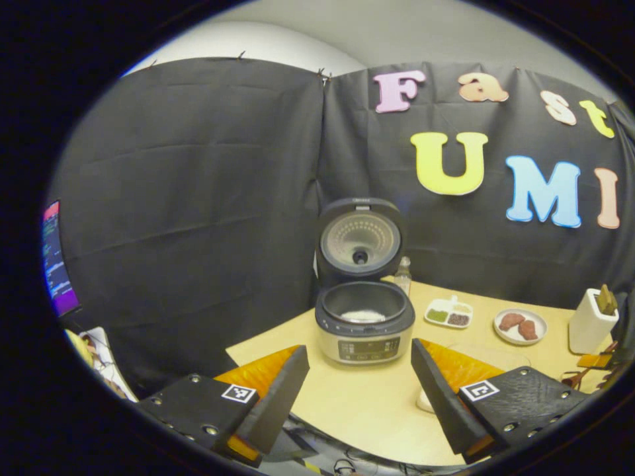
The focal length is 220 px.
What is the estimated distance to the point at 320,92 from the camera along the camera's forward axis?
41.66 inches

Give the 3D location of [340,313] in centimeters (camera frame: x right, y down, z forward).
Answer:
(6.1, 25.2, 58.7)

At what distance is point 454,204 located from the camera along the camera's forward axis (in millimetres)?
759

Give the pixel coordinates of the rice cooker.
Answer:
[364,320]

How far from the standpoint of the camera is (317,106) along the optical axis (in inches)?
42.26

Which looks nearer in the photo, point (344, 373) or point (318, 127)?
point (344, 373)

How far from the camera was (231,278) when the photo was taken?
3.129 ft

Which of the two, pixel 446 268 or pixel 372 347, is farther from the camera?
pixel 446 268

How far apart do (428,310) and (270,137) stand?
1140 millimetres

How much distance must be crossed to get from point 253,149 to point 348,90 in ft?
2.316

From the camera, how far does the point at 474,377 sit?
0.061 meters

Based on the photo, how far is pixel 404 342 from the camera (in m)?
0.394

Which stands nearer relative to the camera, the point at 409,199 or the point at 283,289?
the point at 409,199

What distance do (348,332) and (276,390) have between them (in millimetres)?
354

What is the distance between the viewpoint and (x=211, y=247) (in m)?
0.885

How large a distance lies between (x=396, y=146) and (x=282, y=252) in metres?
0.843

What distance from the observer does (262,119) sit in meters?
0.910

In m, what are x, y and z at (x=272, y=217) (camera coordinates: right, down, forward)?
(-0.228, -0.119, 1.050)
